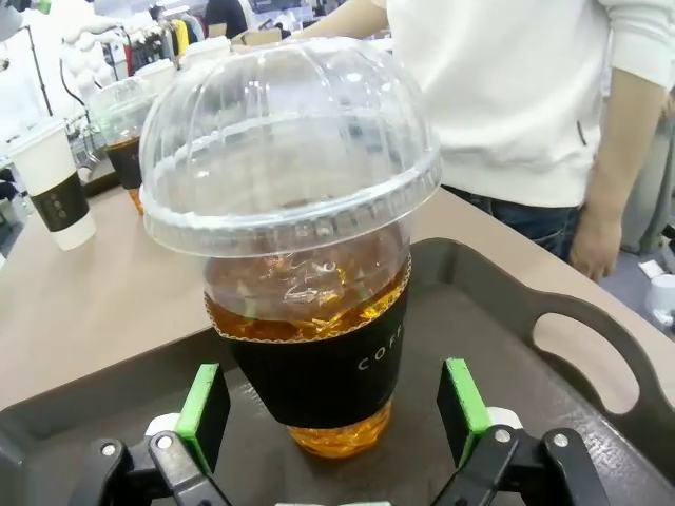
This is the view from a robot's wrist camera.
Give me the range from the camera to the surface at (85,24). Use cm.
156.8 cm

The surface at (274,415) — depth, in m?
0.150 m

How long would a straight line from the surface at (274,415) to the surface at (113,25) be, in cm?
253.3 cm

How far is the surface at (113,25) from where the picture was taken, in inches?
66.7 in

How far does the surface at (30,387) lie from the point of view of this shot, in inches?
9.3 in

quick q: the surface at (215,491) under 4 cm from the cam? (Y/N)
N

